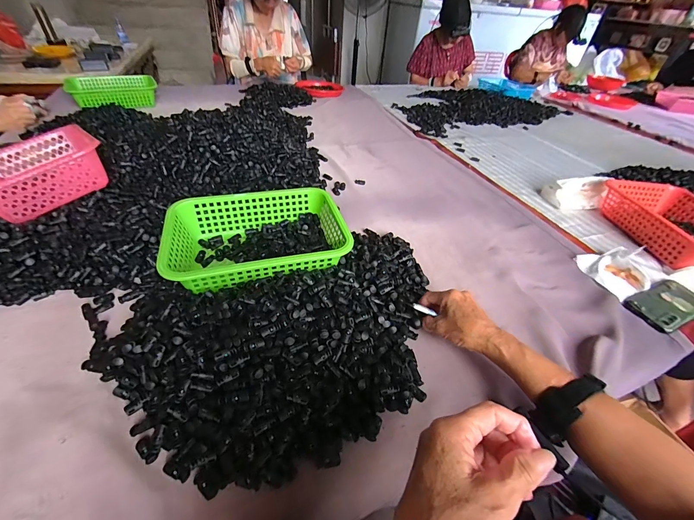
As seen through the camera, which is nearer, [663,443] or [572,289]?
[663,443]

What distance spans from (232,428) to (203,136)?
0.62 m

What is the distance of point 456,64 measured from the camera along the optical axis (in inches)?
92.02

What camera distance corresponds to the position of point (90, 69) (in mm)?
2013

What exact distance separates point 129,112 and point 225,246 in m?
0.91

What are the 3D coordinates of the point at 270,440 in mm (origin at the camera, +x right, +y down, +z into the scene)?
(-83, 196, 340)

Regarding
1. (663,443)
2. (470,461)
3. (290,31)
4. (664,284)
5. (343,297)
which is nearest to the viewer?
(470,461)

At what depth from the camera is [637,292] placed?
606 millimetres

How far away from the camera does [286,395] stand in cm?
36.9

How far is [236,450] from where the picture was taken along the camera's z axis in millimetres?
335

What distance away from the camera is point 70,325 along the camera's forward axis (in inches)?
17.92

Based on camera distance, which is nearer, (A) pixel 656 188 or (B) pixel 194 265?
(B) pixel 194 265

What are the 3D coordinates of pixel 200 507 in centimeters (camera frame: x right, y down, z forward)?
(-14.6, 24.7, 31.3)

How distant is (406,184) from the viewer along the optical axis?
2.939 ft

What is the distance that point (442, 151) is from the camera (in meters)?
1.11

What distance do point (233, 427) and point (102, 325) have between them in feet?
0.89

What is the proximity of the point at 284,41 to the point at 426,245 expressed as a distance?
168.8 cm

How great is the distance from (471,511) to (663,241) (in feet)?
2.71

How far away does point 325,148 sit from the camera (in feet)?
3.50

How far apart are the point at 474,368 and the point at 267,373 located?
289 millimetres

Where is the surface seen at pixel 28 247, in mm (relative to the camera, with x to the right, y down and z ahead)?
(-523, -20, 516)

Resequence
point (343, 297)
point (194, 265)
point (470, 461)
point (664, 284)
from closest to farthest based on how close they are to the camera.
point (470, 461)
point (343, 297)
point (194, 265)
point (664, 284)

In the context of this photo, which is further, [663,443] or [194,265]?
[194,265]
